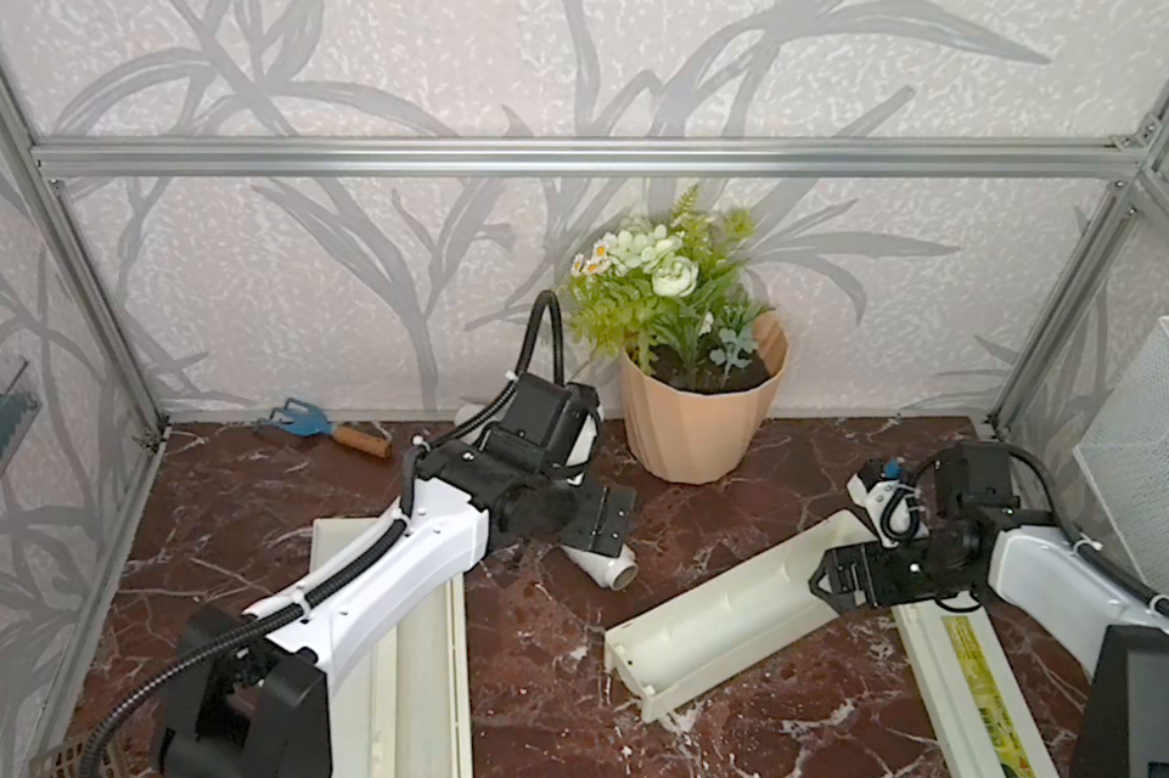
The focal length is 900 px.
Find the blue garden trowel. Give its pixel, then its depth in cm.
(292, 417), 123.8 cm
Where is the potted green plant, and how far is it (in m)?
(666, 294), 0.941 m
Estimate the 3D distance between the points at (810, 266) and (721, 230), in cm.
17.1
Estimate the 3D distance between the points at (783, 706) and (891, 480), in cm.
26.8
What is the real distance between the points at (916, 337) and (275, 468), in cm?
86.3
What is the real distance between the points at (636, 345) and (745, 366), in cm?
16.1
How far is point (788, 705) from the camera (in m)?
0.96
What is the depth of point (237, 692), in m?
0.56
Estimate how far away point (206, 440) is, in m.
1.20
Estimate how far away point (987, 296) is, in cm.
113.2
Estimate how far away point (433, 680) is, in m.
0.90
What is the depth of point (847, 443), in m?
1.21
